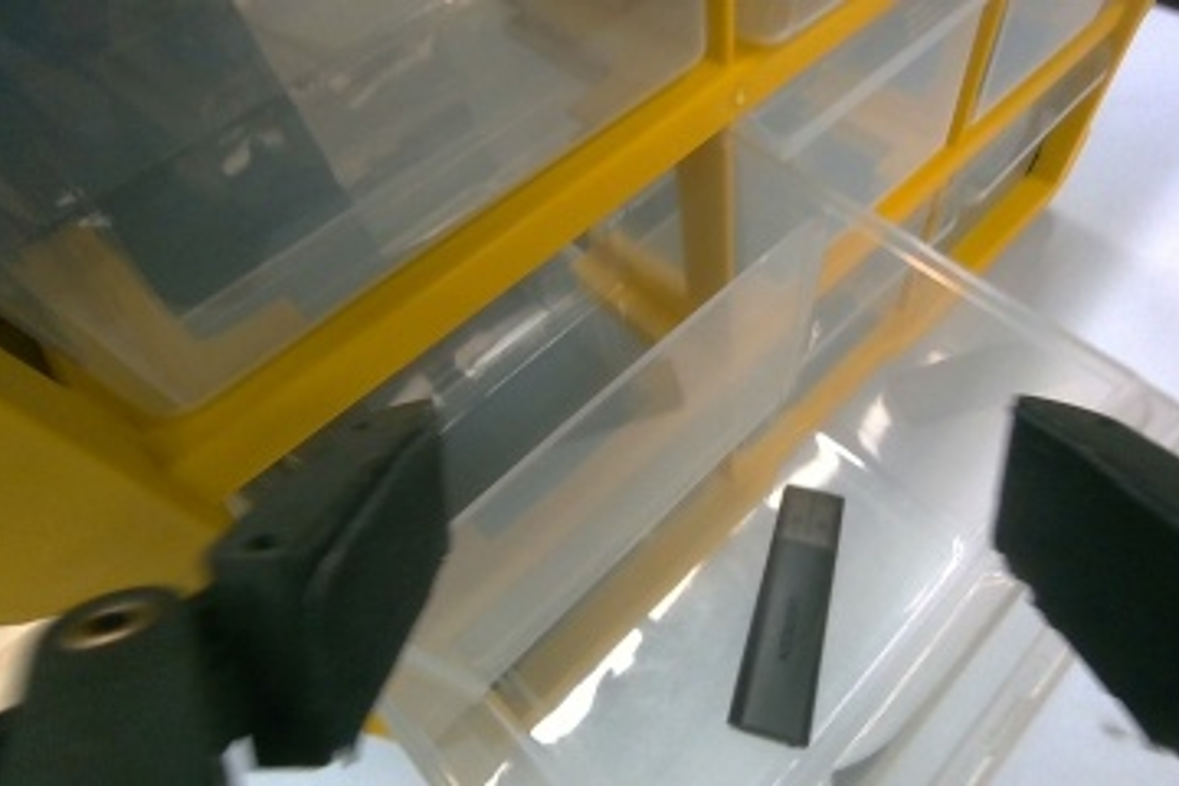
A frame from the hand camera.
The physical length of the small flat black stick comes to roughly 6 cm.
